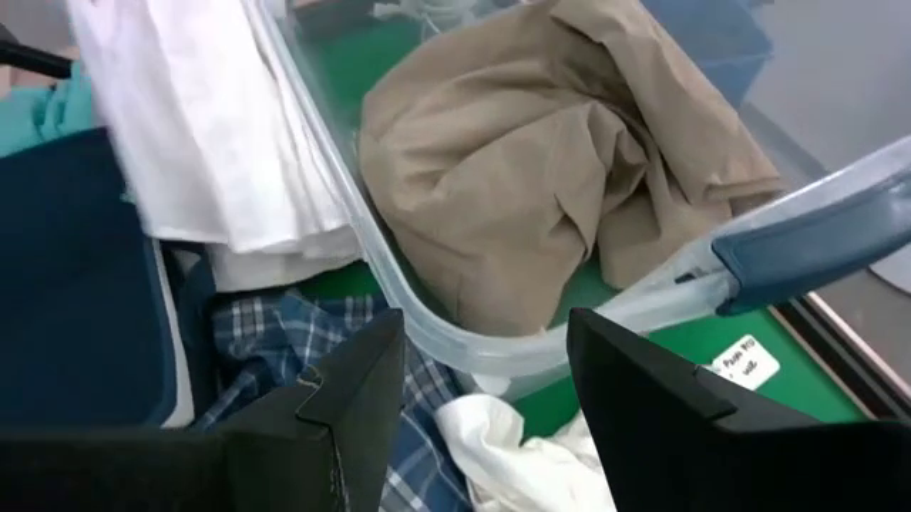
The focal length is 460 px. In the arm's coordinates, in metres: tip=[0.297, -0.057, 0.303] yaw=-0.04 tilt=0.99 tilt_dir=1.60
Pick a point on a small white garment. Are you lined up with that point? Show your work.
Small white garment: pixel (543, 475)
Where the gripper would land if lowered vertically: (507, 485)
Gap right in the picture ≈ 0.022 m
Gap up in the picture ≈ 0.006 m
Picture right, in the arm's axes = (cos(yaw), sin(yaw)) = (cos(-0.04), sin(-0.04)) = (0.999, -0.040)
Picture up, in the arm's axes = (-sin(yaw), cos(yaw)) = (0.040, 0.999)
Move = gap right × picture right + gap up × picture up = 0.022 × (0.999, -0.040) + 0.006 × (0.040, 0.999) = (0.022, 0.005) m
Target = tip + move = (0.297, -0.057) + (0.022, 0.005) = (0.319, -0.052) m
Distance to move = √(0.022² + 0.005²) = 0.023 m
Lined up (within 0.02 m)? 0.023 ≥ 0.02, so no
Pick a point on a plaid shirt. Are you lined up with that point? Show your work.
Plaid shirt: pixel (276, 329)
Where the gripper would land if lowered vertically: (507, 485)
Gap right in the picture ≈ -0.172 m
Gap up in the picture ≈ 0.112 m
Picture right, in the arm's axes = (cos(yaw), sin(yaw)) = (cos(-0.04), sin(-0.04)) = (0.999, -0.040)
Picture up, in the arm's axes = (-sin(yaw), cos(yaw)) = (0.040, 0.999)
Move = gap right × picture right + gap up × picture up = -0.172 × (0.999, -0.040) + 0.112 × (0.040, 0.999) = (-0.167, 0.119) m
Target = tip + move = (0.297, -0.057) + (-0.167, 0.119) = (0.130, 0.062) m
Distance to move = √((-0.167)² + 0.119²) = 0.205 m
Lined up (within 0.02 m)? 0.205 ≥ 0.02, so no
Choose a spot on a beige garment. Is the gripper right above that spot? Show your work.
Beige garment: pixel (558, 141)
Where the gripper would land if lowered vertically: (507, 485)
Gap right in the picture ≈ 0.048 m
Gap up in the picture ≈ 0.202 m
Picture right, in the arm's axes = (cos(yaw), sin(yaw)) = (cos(-0.04), sin(-0.04)) = (0.999, -0.040)
Picture up, in the arm's axes = (-sin(yaw), cos(yaw)) = (0.040, 0.999)
Move = gap right × picture right + gap up × picture up = 0.048 × (0.999, -0.040) + 0.202 × (0.040, 0.999) = (0.056, 0.200) m
Target = tip + move = (0.297, -0.057) + (0.056, 0.200) = (0.353, 0.143) m
Distance to move = √(0.056² + 0.200²) = 0.208 m
Lined up (within 0.02 m)? 0.208 ≥ 0.02, so no
